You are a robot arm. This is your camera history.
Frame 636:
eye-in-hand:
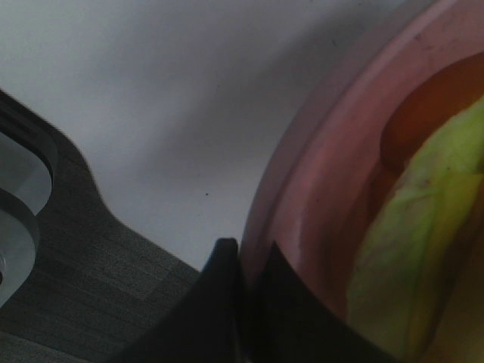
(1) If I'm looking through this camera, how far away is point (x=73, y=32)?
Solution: approx. 18.0 centimeters
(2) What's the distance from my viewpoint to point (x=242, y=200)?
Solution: approx. 24.6 centimeters
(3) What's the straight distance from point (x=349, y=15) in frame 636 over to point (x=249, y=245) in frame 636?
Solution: approx. 17.7 centimeters
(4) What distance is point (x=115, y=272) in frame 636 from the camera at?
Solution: approx. 107.2 centimeters
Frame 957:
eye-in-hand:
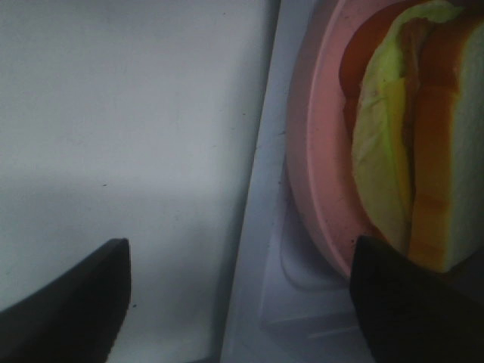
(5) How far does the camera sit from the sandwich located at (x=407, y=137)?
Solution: approx. 20.4 centimeters
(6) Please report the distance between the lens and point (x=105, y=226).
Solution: approx. 20.4 centimeters
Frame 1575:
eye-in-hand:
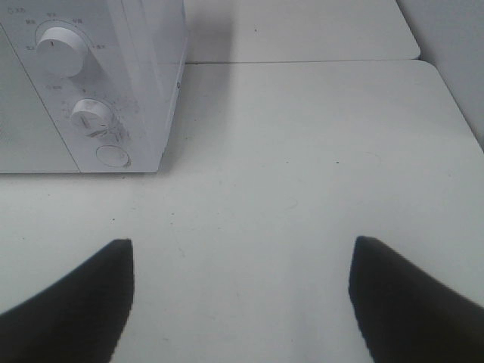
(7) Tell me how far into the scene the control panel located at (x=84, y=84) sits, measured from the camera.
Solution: approx. 35.0 centimeters
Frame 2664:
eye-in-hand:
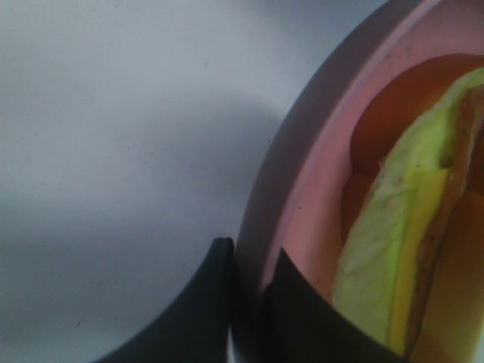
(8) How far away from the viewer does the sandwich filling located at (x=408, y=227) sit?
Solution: approx. 12.2 centimeters
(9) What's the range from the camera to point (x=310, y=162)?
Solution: approx. 8.4 centimeters
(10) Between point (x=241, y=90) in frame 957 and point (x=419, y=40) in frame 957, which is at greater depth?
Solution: point (x=241, y=90) in frame 957
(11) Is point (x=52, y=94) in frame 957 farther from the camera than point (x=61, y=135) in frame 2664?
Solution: no
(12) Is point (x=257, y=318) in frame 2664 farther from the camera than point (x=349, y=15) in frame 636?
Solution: no
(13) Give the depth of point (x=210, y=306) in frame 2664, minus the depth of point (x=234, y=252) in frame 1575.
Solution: -31.2 centimeters
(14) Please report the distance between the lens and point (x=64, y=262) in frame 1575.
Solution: approx. 38.9 centimeters
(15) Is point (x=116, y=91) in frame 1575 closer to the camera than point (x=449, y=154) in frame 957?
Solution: no
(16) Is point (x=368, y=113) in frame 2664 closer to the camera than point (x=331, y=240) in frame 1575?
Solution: yes
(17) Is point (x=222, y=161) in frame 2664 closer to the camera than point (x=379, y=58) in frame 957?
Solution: no
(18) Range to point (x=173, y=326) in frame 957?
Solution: approx. 23.5 centimeters
